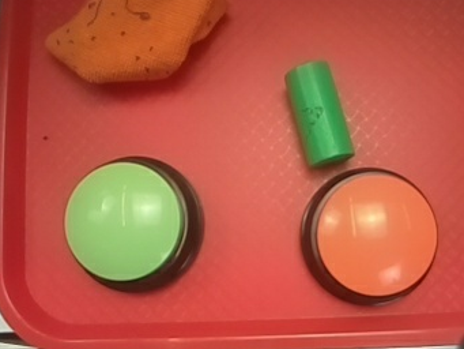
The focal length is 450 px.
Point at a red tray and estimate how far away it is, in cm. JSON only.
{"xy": [446, 12], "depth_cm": 30.8}
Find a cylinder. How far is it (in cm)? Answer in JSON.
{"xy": [320, 120], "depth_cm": 28.2}
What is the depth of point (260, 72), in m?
0.30
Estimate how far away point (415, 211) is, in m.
0.28
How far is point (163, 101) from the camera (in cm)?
30.0
